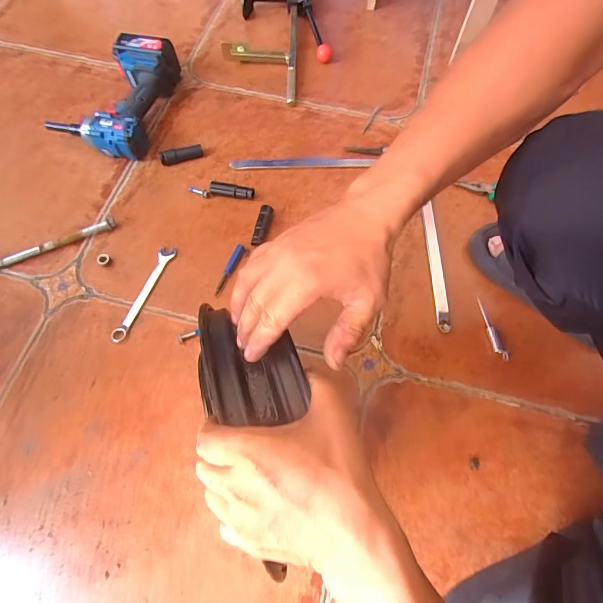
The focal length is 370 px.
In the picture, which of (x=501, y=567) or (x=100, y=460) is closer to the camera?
(x=501, y=567)

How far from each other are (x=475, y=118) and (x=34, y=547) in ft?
2.110

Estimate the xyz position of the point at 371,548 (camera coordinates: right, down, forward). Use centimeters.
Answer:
(3.7, 13.2, 19.7)

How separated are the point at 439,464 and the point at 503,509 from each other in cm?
9.2

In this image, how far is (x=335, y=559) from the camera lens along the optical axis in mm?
205

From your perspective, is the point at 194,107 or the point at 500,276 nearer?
the point at 500,276

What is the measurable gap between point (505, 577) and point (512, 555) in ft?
0.119

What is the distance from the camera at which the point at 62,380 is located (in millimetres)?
526

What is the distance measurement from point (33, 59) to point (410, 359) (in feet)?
3.117

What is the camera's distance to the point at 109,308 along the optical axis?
1.879 feet

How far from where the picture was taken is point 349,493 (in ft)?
0.697

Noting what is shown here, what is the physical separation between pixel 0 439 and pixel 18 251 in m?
0.288

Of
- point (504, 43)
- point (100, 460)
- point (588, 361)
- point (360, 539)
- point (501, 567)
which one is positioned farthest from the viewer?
point (588, 361)

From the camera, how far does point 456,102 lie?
0.258 metres

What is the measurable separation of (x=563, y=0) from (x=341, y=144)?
1.614 ft

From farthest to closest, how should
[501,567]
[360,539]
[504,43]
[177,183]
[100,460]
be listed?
[177,183] > [100,460] > [501,567] > [504,43] > [360,539]

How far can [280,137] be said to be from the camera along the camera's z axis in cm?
71.1

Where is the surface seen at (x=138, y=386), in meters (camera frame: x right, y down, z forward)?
(-0.233, 0.121, 0.529)

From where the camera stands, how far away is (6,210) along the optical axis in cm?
62.1

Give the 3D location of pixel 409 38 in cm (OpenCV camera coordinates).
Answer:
(23.5, -57.3, 80.7)

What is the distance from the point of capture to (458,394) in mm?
531

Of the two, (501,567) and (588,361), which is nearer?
(501,567)

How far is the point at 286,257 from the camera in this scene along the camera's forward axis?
263 mm
